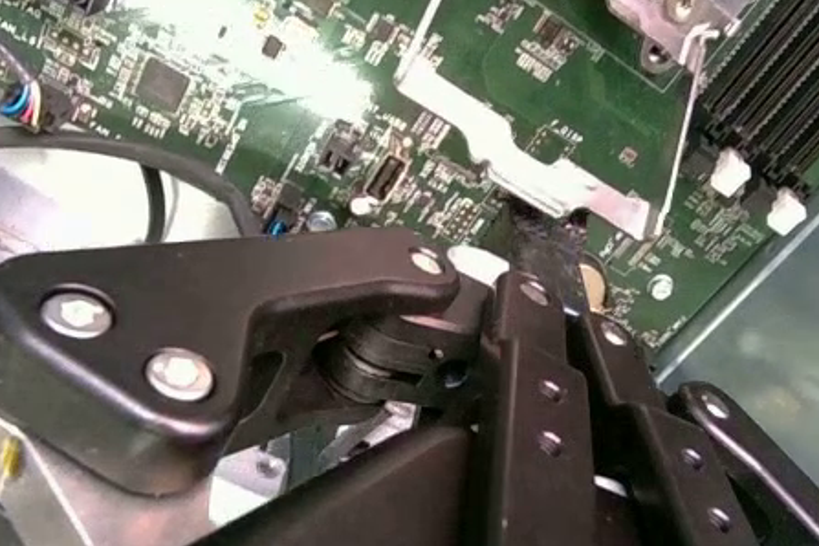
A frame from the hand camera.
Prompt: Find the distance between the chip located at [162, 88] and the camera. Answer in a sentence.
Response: The camera is 18 centimeters from the chip located at [162, 88].

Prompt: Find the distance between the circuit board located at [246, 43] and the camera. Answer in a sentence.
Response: The camera is 18 centimeters from the circuit board located at [246, 43].

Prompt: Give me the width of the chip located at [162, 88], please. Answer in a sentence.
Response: It's about 1 centimeter across.

